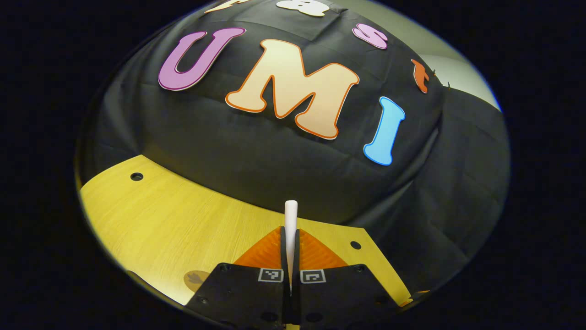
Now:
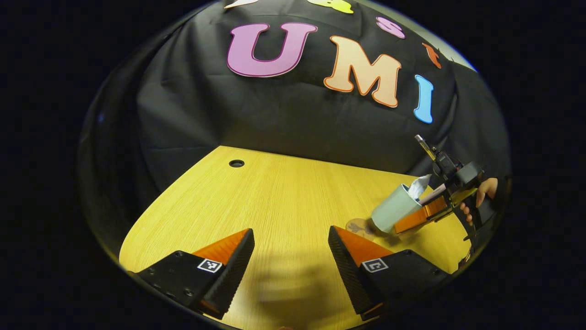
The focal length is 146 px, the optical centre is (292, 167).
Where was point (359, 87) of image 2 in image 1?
[275, 106]
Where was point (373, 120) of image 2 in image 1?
[292, 153]
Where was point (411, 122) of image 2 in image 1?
[355, 162]
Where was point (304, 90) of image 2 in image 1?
[206, 108]
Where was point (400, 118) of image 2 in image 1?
[338, 156]
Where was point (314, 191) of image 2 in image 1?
[177, 228]
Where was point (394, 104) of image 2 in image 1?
[332, 135]
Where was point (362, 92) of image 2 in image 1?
[279, 114]
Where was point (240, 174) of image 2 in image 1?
[130, 187]
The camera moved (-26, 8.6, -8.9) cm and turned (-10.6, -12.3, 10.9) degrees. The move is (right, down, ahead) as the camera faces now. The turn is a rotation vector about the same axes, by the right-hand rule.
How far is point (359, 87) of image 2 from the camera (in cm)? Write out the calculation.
In image 1: (275, 106)
Lens distortion: too large to triangulate
Depth by eye ≈ 43.0 cm
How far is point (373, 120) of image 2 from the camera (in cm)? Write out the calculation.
In image 1: (292, 153)
Lens distortion: too large to triangulate
Depth by eye ≈ 51.1 cm
